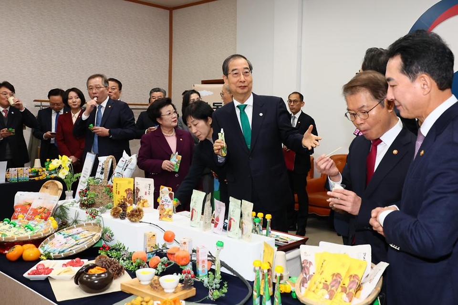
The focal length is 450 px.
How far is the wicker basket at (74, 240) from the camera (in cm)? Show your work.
Endpoints: (39, 251), (102, 228)
Real size: about 36.0 cm
Size in the image = sqrt((102 - 39)^2 + (251 - 228)^2) = 67 px
Distance = focal length * real size / size in the image = 450 * 36.0 / 67 = 241.8 cm
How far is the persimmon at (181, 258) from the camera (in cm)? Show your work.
Endpoints: (182, 249), (182, 266)
Real size: about 7.3 cm
Size in the image = 266 - 249 = 17 px
Distance = focal length * real size / size in the image = 450 * 7.3 / 17 = 193.2 cm
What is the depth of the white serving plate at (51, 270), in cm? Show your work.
Endpoints: (23, 276), (87, 260)
Real size: about 31.4 cm
Size in the image = sqrt((87 - 23)^2 + (276 - 260)^2) = 66 px
Distance = focal length * real size / size in the image = 450 * 31.4 / 66 = 214.1 cm
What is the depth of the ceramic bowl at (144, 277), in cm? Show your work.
Endpoints: (135, 273), (155, 273)
Real size: about 8.3 cm
Size in the image = 155 - 135 = 20 px
Distance = focal length * real size / size in the image = 450 * 8.3 / 20 = 186.8 cm
